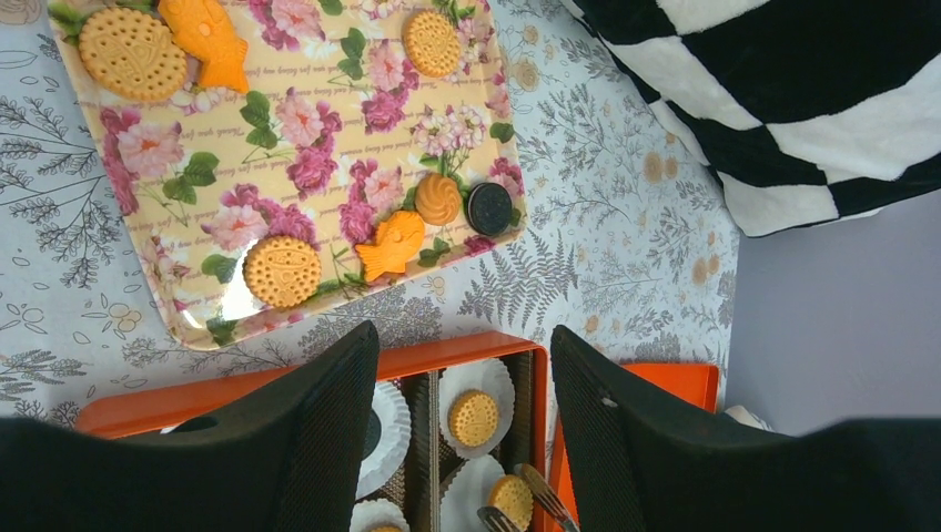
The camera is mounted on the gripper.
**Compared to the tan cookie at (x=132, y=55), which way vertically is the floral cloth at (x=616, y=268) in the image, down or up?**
down

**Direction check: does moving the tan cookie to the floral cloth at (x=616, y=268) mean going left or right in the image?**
right

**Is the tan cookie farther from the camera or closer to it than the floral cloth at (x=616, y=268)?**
closer

